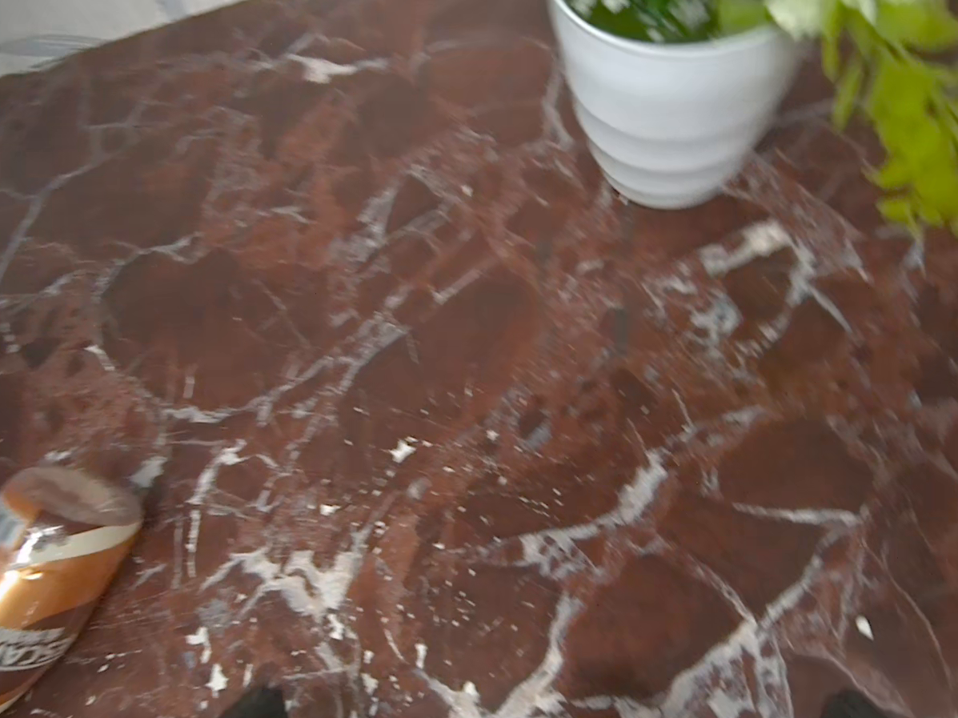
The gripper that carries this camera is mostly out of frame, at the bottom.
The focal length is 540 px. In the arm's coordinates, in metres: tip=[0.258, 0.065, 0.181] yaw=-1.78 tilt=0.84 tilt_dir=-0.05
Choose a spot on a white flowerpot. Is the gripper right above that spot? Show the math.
White flowerpot: pixel (673, 106)
Going straight down, the gripper lands at: (604, 654)
Gap right in the image ~ 0.047 m
Gap up in the image ~ 0.214 m
Image right, in the arm's axes = (cos(yaw), sin(yaw)) = (cos(-1.78), sin(-1.78)) = (-0.208, -0.978)
Image up, in the arm's axes = (-sin(yaw), cos(yaw)) = (0.978, -0.208)
Move = gap right * image right + gap up * image up = 0.047 * (-0.208, -0.978) + 0.214 * (0.978, -0.208) = (0.200, -0.090) m
New position = tip + move = (0.258, 0.065) + (0.200, -0.090) = (0.458, -0.025) m
Length of the move = sqrt(0.200**2 + (-0.090)**2) = 0.219 m
Lined up (within 0.02 m)? 0.219 >= 0.02, so no
